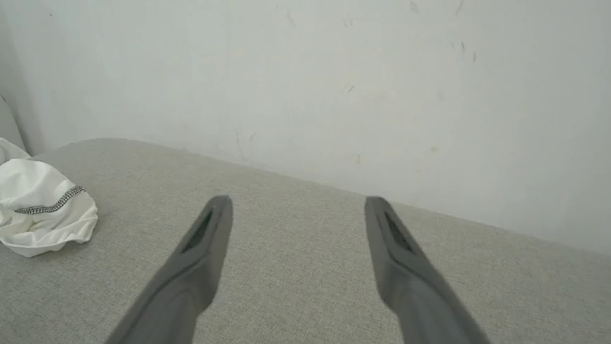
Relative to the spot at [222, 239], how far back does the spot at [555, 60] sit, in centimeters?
35.8
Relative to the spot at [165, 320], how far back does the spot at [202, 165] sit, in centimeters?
47.8
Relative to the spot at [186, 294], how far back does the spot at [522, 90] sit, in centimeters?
40.8
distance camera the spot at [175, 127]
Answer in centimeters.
79.8
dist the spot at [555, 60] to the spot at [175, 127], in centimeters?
72.5
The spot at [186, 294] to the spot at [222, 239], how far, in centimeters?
2.0
